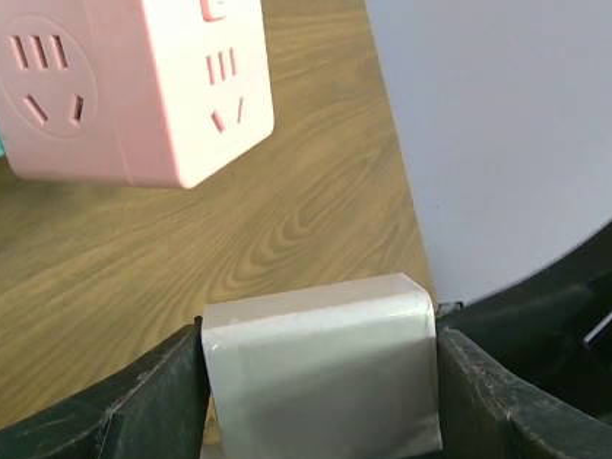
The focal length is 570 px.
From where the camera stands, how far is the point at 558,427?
3.07 inches

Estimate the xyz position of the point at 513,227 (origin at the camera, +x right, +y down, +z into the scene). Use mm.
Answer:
(227, -2, 612)

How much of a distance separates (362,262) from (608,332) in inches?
11.72

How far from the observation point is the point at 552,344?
16.9 cm

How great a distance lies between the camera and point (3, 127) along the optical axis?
0.167m

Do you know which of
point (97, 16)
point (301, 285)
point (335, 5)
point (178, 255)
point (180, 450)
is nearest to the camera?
point (180, 450)

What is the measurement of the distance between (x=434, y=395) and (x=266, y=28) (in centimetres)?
30.3

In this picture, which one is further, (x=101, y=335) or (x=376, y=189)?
(x=376, y=189)

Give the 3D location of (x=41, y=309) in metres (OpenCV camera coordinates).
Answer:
(-0.093, 0.028, 0.206)

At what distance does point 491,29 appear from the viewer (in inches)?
21.84

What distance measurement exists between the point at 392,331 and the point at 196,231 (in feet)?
0.568

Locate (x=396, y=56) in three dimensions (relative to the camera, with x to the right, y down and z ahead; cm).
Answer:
(9.4, -17.6, 59.5)

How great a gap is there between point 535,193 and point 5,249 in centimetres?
52.2

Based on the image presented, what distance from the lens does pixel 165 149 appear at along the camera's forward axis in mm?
149

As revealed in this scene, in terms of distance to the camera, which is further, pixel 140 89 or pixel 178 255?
pixel 178 255

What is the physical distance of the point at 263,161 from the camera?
0.353 m

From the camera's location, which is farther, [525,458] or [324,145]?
[324,145]

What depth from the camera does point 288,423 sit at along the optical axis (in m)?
0.132

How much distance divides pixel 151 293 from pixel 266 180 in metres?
0.123

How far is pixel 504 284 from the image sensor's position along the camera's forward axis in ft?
2.102

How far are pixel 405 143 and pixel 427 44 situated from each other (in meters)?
0.103

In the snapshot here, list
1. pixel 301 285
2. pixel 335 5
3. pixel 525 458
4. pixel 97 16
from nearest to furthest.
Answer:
pixel 525 458 → pixel 97 16 → pixel 301 285 → pixel 335 5

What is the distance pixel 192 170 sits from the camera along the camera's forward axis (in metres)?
0.155
